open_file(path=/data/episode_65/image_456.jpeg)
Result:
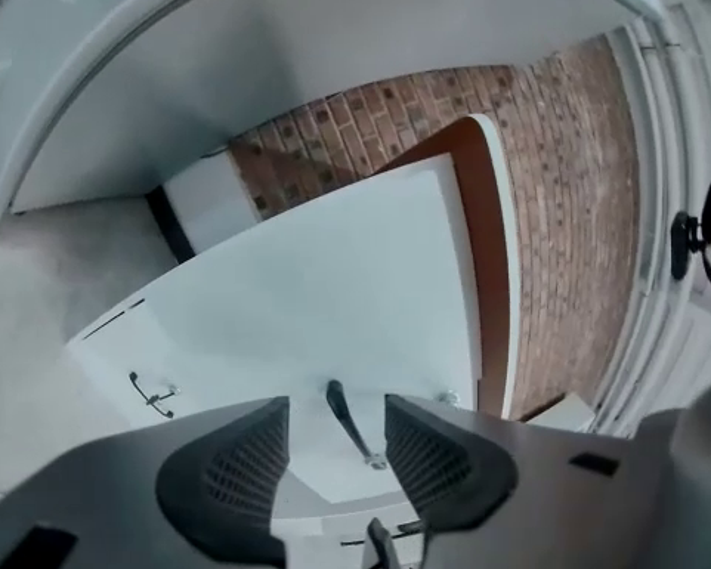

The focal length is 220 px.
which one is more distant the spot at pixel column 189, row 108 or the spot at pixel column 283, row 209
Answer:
The spot at pixel column 283, row 209.
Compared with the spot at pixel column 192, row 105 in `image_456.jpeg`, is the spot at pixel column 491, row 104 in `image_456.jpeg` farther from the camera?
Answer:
Yes.
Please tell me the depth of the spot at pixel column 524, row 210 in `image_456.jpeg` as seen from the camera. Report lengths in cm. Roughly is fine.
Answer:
79 cm.
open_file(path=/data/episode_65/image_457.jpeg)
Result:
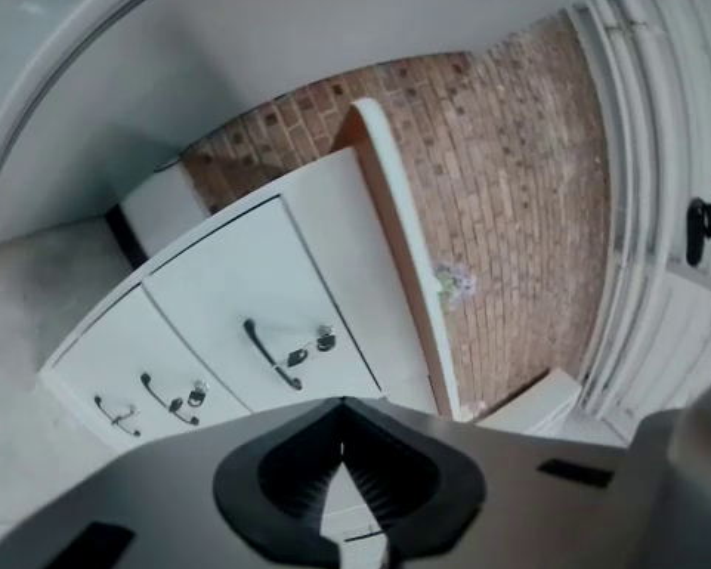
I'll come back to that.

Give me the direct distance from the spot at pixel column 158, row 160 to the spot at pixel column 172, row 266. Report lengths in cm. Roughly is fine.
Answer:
61 cm.
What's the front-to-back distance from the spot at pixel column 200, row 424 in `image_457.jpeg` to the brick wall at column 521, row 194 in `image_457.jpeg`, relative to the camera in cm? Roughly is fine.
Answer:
57 cm.
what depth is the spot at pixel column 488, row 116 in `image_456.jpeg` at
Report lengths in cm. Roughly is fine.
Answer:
65 cm.
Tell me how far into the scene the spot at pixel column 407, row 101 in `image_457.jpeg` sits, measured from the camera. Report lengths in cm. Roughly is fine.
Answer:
64 cm.
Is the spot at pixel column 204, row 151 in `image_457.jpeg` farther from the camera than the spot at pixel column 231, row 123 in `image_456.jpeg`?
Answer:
Yes.
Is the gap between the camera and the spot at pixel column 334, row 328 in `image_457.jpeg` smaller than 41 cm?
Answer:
Yes.
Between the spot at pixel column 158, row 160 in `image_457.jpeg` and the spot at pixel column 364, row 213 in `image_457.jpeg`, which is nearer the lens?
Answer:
The spot at pixel column 364, row 213 in `image_457.jpeg`.
